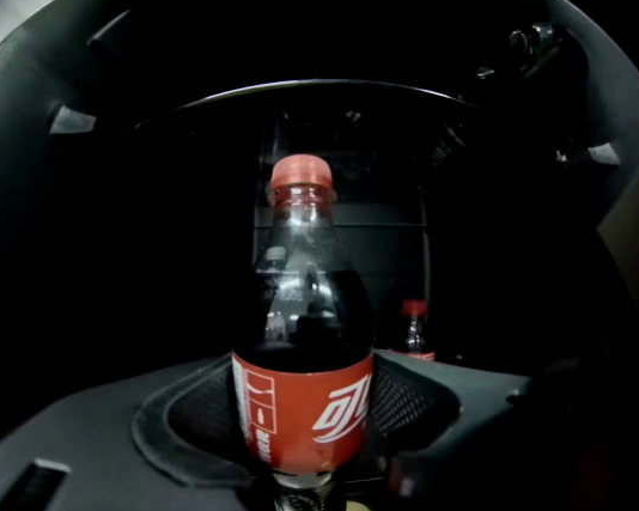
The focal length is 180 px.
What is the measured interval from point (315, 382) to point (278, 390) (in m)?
0.013

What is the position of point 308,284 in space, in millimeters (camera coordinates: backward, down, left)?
(-64, 10, 4)

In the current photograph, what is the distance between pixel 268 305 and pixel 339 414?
5.0 centimetres

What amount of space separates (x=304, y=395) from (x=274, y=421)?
0.019m

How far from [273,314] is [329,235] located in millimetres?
40

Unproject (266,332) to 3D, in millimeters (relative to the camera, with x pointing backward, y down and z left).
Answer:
(-58, 27, 18)

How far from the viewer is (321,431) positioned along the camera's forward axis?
2.01 inches

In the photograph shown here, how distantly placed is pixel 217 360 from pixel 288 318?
0.042m

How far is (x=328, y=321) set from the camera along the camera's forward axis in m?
0.060

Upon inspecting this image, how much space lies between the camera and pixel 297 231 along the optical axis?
74 millimetres

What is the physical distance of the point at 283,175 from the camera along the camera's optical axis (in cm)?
7.7

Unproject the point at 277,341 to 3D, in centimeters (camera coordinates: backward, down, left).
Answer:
(-5.6, 2.9, 1.4)

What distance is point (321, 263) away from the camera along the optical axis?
69 millimetres

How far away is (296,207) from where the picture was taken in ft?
0.252

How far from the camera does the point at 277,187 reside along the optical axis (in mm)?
77

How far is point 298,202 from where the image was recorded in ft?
0.252

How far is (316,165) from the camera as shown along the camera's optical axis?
0.079 m
